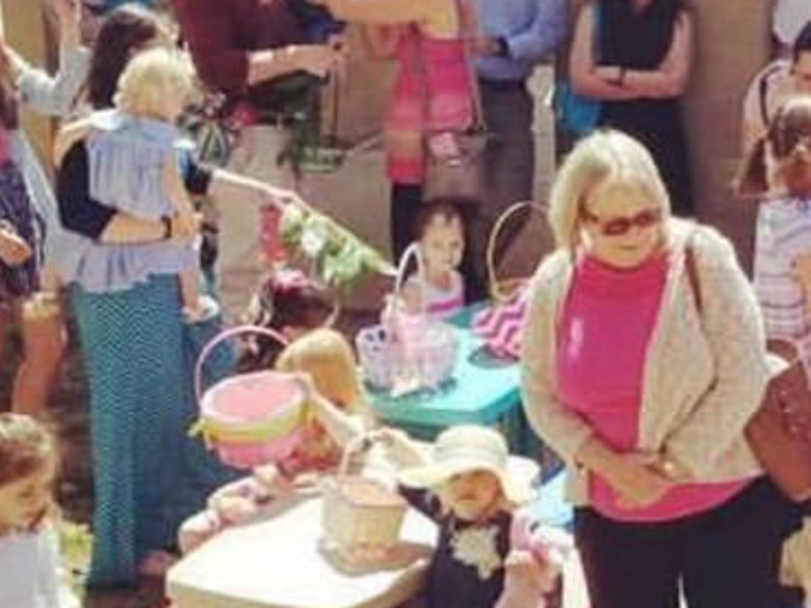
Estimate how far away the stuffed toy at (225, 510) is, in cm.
616.0
